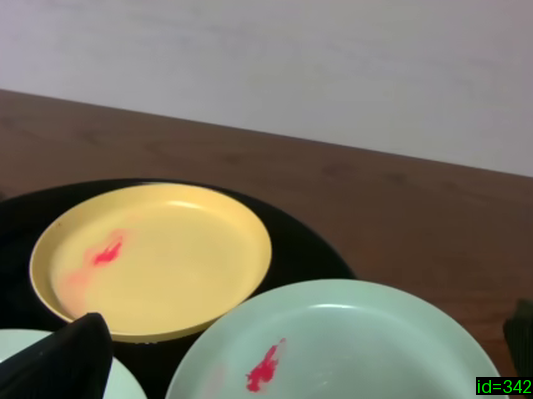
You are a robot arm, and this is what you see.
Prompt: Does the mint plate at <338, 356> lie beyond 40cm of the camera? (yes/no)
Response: no

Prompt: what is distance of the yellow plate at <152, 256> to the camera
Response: 35.3cm

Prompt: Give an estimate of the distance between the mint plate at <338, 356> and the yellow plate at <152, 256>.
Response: 17.5cm

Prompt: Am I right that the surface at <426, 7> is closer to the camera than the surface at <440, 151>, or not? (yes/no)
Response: yes

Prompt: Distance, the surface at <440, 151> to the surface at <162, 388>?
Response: 49.8cm

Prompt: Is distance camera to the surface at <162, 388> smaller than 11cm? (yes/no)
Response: no

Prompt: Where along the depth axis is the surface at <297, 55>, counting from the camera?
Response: 54.7cm

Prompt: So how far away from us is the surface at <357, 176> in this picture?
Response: 53.0cm

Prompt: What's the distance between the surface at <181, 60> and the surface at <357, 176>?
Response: 29.8cm

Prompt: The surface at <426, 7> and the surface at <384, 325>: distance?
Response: 41.1cm

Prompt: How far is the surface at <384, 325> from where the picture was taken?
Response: 28.3cm

